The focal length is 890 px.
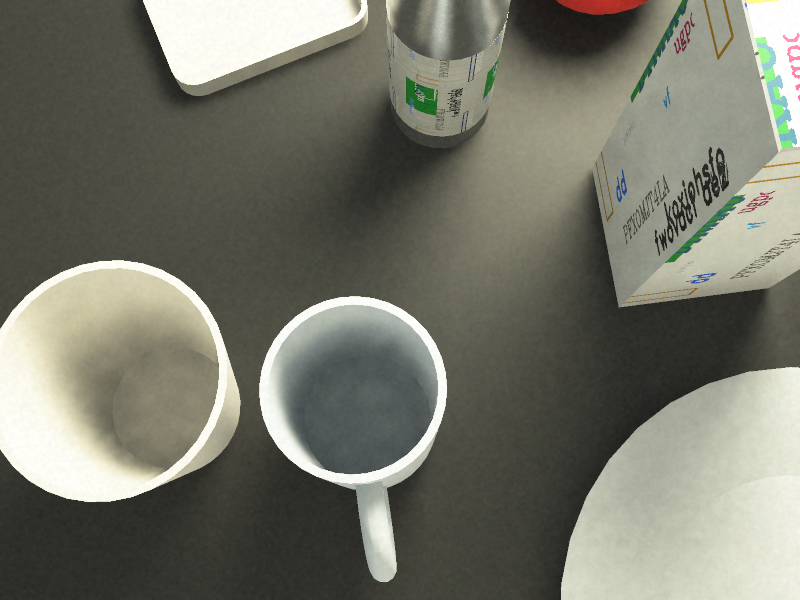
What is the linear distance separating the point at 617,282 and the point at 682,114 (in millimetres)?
128

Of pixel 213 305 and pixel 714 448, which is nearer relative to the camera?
pixel 714 448

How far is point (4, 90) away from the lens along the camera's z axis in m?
0.46

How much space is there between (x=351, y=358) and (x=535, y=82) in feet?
0.56

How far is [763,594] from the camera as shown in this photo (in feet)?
1.31

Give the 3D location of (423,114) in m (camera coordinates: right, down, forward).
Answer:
(0.011, -0.087, 0.419)

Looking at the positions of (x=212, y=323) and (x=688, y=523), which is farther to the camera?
(x=688, y=523)

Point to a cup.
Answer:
(113, 383)

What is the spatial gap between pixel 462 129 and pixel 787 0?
7.78 inches

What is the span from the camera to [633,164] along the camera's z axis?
0.38 metres

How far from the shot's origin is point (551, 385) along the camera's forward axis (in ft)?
1.40

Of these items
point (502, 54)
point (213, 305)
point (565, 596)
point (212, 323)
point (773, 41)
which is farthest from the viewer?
point (502, 54)

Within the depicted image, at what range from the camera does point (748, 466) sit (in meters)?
0.41

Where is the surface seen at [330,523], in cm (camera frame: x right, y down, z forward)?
(-3.2, 10.3, 41.2)

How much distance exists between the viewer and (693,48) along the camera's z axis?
0.30m

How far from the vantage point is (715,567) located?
0.40 m

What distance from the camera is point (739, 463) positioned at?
0.41m

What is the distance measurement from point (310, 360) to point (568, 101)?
19.6cm
